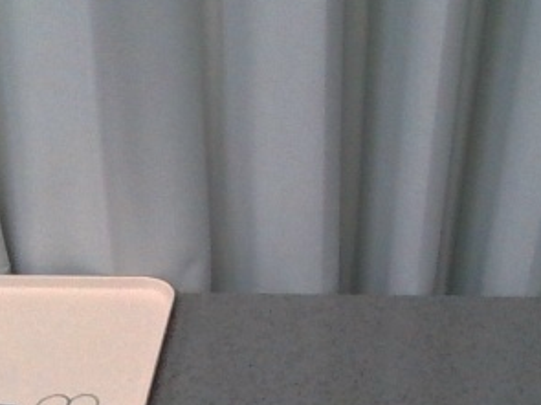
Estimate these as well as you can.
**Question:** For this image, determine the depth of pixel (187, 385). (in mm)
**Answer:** 553 mm

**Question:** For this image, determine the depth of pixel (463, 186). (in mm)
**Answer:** 680 mm

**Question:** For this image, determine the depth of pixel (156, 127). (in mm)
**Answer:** 624 mm

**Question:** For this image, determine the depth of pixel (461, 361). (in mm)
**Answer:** 585 mm

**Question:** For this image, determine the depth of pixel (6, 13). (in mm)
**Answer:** 587 mm

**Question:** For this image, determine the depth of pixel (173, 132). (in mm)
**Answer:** 629 mm

